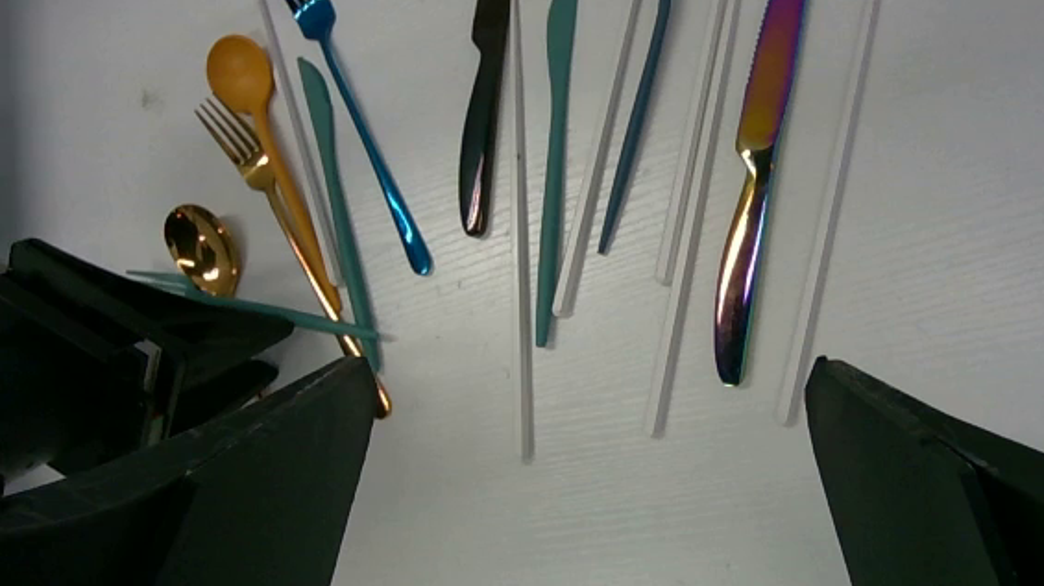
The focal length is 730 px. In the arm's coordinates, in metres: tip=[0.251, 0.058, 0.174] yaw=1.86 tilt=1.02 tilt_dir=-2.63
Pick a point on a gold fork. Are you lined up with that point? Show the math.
Gold fork: pixel (228, 128)
Where the gripper would land if lowered straight down: (726, 370)
Gap right in the image ≈ -0.285 m
Gap up in the image ≈ 0.140 m
Image right, in the arm's axes = (cos(yaw), sin(yaw)) = (cos(1.86), sin(1.86)) = (-0.285, 0.958)
Image up, in the arm's axes = (-sin(yaw), cos(yaw)) = (-0.958, -0.285)
Move = gap right * image right + gap up * image up = -0.285 * (-0.285, 0.958) + 0.140 * (-0.958, -0.285) = (-0.053, -0.313) m
Target = tip + move = (0.251, 0.058) + (-0.053, -0.313) = (0.198, -0.255) m
Distance to move = sqrt((-0.053)^2 + (-0.313)^2) = 0.317 m
Lined up (within 0.02 m)? 0.317 >= 0.02, so no
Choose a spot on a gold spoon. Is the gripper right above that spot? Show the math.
Gold spoon: pixel (204, 248)
Where the gripper would land if lowered straight down: (726, 370)
Gap right in the image ≈ -0.287 m
Gap up in the image ≈ 0.068 m
Image right, in the arm's axes = (cos(yaw), sin(yaw)) = (cos(1.86), sin(1.86)) = (-0.285, 0.958)
Image up, in the arm's axes = (-sin(yaw), cos(yaw)) = (-0.958, -0.285)
Move = gap right * image right + gap up * image up = -0.287 * (-0.285, 0.958) + 0.068 * (-0.958, -0.285) = (0.017, -0.294) m
Target = tip + move = (0.251, 0.058) + (0.017, -0.294) = (0.268, -0.236) m
Distance to move = sqrt(0.017^2 + (-0.294)^2) = 0.294 m
Lined up (within 0.02 m)? 0.294 >= 0.02, so no
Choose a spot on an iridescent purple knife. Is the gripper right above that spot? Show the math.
Iridescent purple knife: pixel (778, 48)
Where the gripper would land if lowered straight down: (726, 370)
Gap right in the image ≈ 0.027 m
Gap up in the image ≈ 0.139 m
Image right, in the arm's axes = (cos(yaw), sin(yaw)) = (cos(1.86), sin(1.86)) = (-0.285, 0.958)
Image up, in the arm's axes = (-sin(yaw), cos(yaw)) = (-0.958, -0.285)
Move = gap right * image right + gap up * image up = 0.027 * (-0.285, 0.958) + 0.139 * (-0.958, -0.285) = (-0.141, -0.014) m
Target = tip + move = (0.251, 0.058) + (-0.141, -0.014) = (0.110, 0.044) m
Distance to move = sqrt((-0.141)^2 + (-0.014)^2) = 0.142 m
Lined up (within 0.02 m)? 0.142 >= 0.02, so no
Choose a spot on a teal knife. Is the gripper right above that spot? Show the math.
Teal knife: pixel (564, 6)
Where the gripper would land if lowered straight down: (726, 370)
Gap right in the image ≈ -0.075 m
Gap up in the image ≈ 0.179 m
Image right, in the arm's axes = (cos(yaw), sin(yaw)) = (cos(1.86), sin(1.86)) = (-0.285, 0.958)
Image up, in the arm's axes = (-sin(yaw), cos(yaw)) = (-0.958, -0.285)
Move = gap right * image right + gap up * image up = -0.075 * (-0.285, 0.958) + 0.179 * (-0.958, -0.285) = (-0.150, -0.123) m
Target = tip + move = (0.251, 0.058) + (-0.150, -0.123) = (0.101, -0.065) m
Distance to move = sqrt((-0.150)^2 + (-0.123)^2) = 0.194 m
Lined up (within 0.02 m)? 0.194 >= 0.02, so no
